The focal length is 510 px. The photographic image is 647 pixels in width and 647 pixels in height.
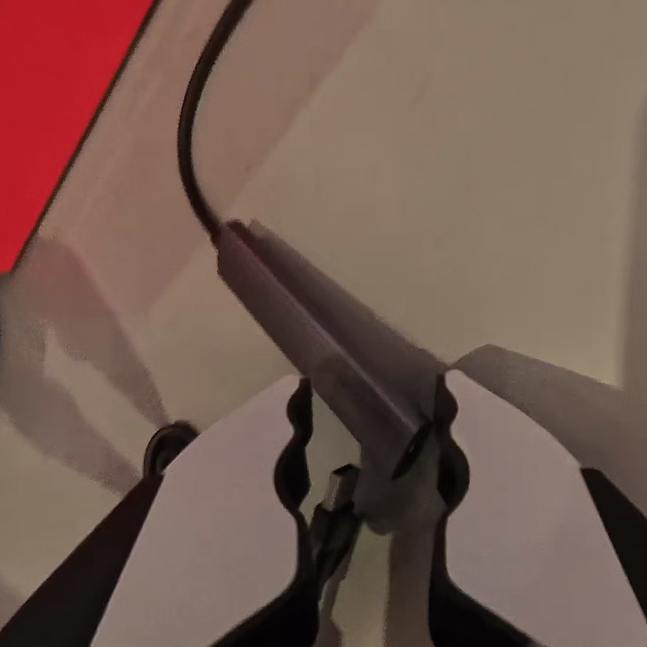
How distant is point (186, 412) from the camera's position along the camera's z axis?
21.5 cm

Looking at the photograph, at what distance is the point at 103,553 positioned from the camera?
7.7cm

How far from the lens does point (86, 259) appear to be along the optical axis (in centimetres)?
25.3

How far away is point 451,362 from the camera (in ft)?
0.49

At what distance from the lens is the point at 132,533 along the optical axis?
8.0cm

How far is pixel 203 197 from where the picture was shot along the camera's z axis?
21.1 centimetres

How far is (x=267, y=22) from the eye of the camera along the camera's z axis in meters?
0.19

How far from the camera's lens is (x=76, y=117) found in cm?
24.1

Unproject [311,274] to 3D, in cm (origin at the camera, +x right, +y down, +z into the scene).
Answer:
(-0.3, -1.4, 18.1)

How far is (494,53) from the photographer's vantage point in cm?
14.8
